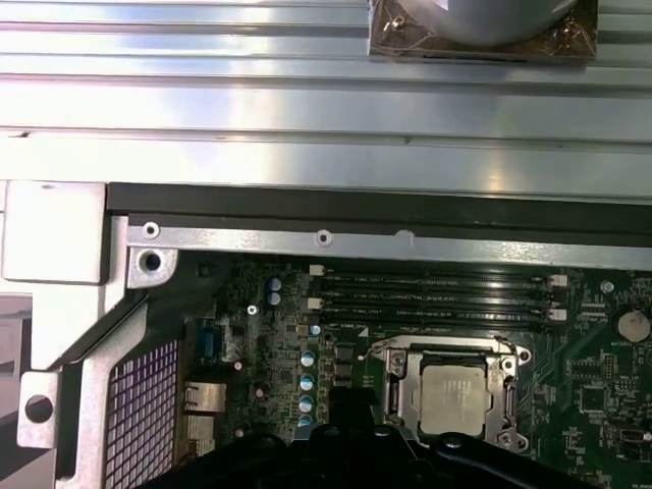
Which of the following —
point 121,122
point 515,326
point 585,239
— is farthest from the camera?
point 121,122

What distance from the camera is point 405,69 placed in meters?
0.294

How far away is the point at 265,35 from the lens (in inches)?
11.70

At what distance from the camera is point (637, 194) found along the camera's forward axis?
28.3 centimetres

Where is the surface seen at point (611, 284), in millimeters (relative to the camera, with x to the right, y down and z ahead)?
(187, 22, 259)

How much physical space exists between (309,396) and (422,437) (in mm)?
76

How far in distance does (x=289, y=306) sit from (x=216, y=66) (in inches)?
7.24

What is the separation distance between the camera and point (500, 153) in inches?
11.46

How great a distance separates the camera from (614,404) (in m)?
0.258

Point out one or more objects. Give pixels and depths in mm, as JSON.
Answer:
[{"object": "cpu", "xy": [455, 398], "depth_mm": 253}, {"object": "socket", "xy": [392, 391], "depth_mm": 258}]

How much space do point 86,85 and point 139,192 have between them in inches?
9.35

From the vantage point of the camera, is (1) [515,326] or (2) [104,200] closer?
(2) [104,200]

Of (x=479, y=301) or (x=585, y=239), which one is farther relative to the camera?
(x=479, y=301)

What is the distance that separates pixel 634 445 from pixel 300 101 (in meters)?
0.318

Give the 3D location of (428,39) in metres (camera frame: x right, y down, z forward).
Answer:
(0.074, -0.151, 0.285)

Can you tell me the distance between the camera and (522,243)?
11.4cm

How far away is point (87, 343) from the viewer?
127mm

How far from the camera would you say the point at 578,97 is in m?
0.291
